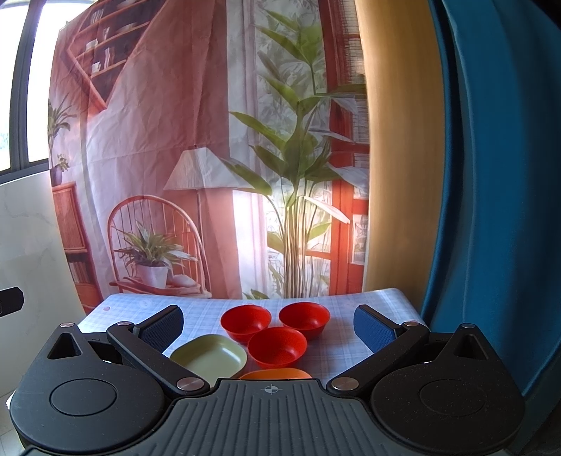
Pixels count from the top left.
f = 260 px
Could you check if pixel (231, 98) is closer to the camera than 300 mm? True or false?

false

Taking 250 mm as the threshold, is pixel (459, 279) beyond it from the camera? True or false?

true

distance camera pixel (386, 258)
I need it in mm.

roughly 837 mm

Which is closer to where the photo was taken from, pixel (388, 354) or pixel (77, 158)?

pixel (388, 354)

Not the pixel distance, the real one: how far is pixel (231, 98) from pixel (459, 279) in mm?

roughly 728 mm

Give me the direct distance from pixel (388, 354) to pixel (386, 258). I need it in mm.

roughly 838 mm

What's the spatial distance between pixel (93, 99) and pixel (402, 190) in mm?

roughly 1120 mm

